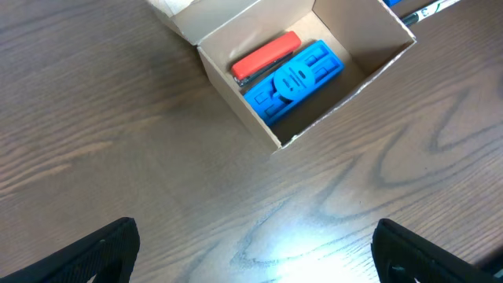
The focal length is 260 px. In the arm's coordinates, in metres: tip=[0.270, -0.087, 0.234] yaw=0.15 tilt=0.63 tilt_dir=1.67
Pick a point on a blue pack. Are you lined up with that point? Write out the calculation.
Blue pack: at (313, 67)
Spot straight below the gripper: (244, 199)
Error right in the image ≈ 0.088 m
Error up in the image ≈ 0.176 m
Image right, in the arm's axes = (cos(yaw), sin(yaw)) = (cos(0.15), sin(0.15)) = (0.989, 0.149)
Image up, in the arm's axes = (-sin(yaw), cos(yaw)) = (-0.149, 0.989)
Move = error right · image right + error up · image up = 0.088 · (0.989, 0.149) + 0.176 · (-0.149, 0.989) = (0.061, 0.187) m
Goal = tip + move = (0.270, -0.087) + (0.061, 0.187) = (0.331, 0.100) m
Distance to move = √(0.061² + 0.187²) = 0.197 m
Lined up (within 0.02 m)? 0.197 ≥ 0.02, so no
